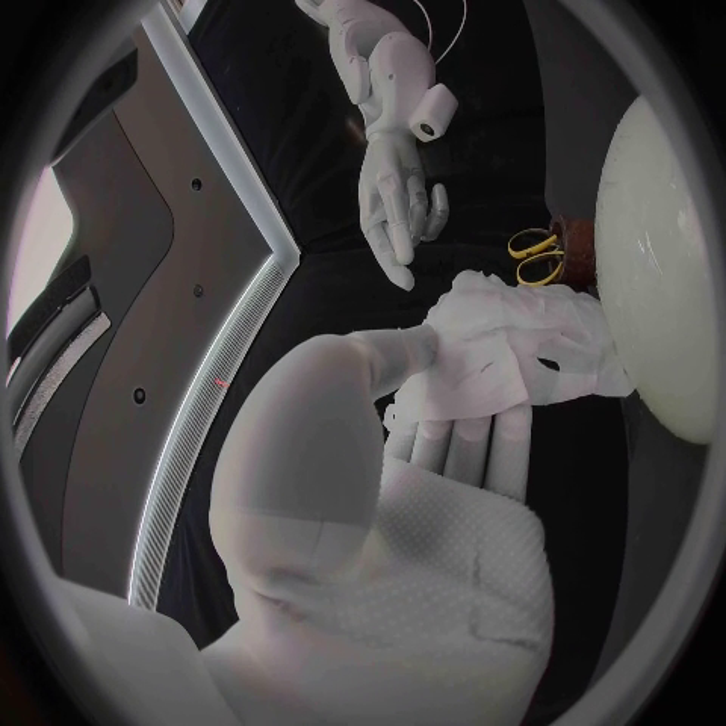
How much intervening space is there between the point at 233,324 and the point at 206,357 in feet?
0.784

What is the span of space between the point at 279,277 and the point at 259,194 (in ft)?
1.660

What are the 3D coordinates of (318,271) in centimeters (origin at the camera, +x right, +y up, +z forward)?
(-30.6, 48.8, 127.2)

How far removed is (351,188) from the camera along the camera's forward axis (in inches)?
39.90

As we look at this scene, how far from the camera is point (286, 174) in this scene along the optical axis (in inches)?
41.36

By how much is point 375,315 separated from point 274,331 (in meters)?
0.661

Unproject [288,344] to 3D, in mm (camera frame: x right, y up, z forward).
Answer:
(-413, 89, 1055)

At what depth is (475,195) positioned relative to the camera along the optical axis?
813 millimetres

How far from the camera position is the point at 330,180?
3.334 ft

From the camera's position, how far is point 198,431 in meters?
0.974

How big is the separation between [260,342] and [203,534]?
954mm

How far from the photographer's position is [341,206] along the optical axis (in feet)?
3.687

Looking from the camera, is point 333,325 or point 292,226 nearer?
point 333,325

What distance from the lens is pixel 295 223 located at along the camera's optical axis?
1325 mm

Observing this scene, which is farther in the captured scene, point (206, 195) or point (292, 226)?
point (292, 226)

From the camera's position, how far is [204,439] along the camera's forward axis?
1.003 meters

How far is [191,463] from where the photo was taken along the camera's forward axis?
924 millimetres

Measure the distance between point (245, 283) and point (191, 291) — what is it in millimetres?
360

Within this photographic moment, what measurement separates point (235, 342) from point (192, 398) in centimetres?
38.5

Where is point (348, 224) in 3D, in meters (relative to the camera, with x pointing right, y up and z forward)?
(-0.107, 0.718, 1.200)
